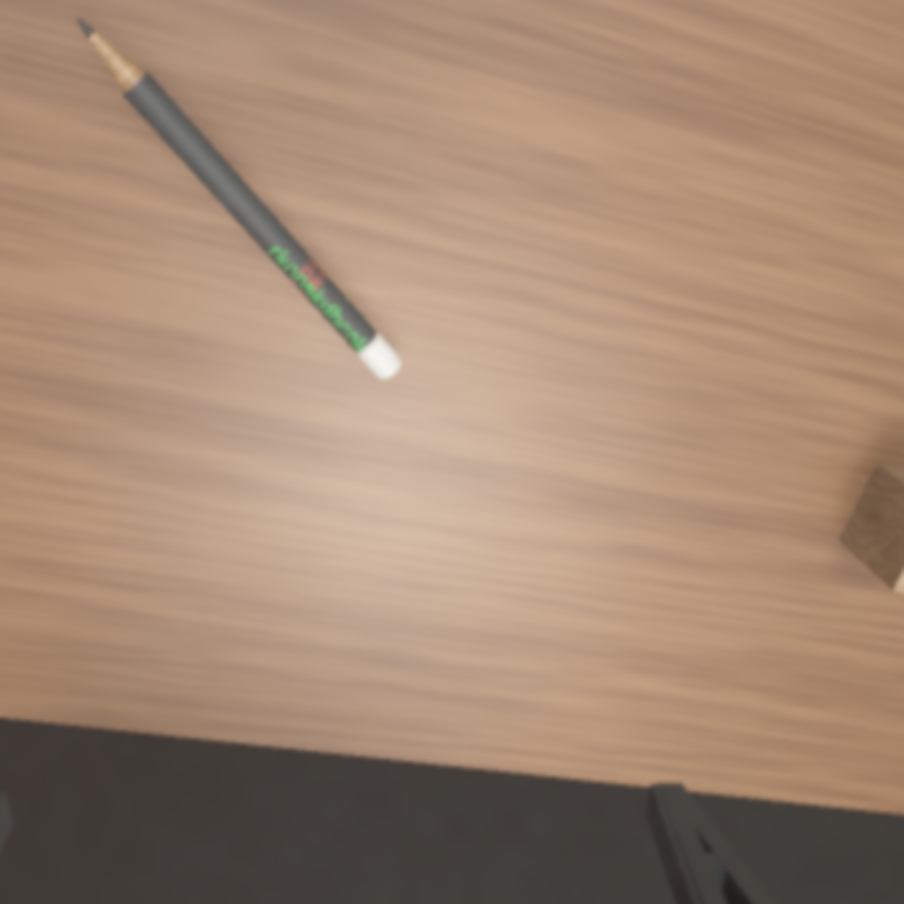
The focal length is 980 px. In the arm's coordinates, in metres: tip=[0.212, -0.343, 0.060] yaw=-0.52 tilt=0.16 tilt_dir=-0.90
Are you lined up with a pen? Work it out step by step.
Pen: pixel (244, 206)
Going straight down, the gripper lands at: (278, 451)
Offset right in the picture: about -0.004 m
Offset up in the picture: about 0.071 m
Picture right, in the arm's axes = (cos(yaw), sin(yaw)) = (cos(-0.52), sin(-0.52)) = (0.868, -0.497)
Picture up, in the arm's axes = (-sin(yaw), cos(yaw)) = (0.497, 0.868)
Move = offset right * picture right + offset up * picture up = -0.004 * (0.868, -0.497) + 0.071 * (0.497, 0.868) = (0.032, 0.064) m
Target = tip + move = (0.212, -0.343) + (0.032, 0.064) = (0.244, -0.279) m
Length of the move = sqrt(0.032^2 + 0.064^2) = 0.072 m
Lined up (within 0.02 m)? 0.072 >= 0.02, so no
